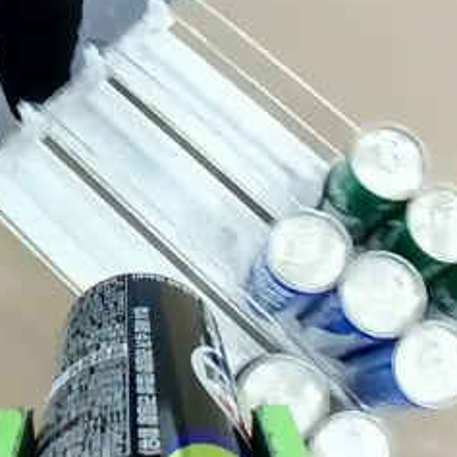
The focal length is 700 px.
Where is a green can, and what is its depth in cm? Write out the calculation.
Position in the image: (382, 172)
Opposite edges: (350, 153), (402, 205)
Span in pixels = √((402 - 350)² + (205 - 153)²) = 74 px
True span ≈ 4.6 cm
Distance = focal length × true span / span in pixels = 700 × 4.6 / 74 = 43.5 cm
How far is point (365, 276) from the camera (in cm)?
39.9
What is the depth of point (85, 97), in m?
0.58
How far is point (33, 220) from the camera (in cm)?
55.5
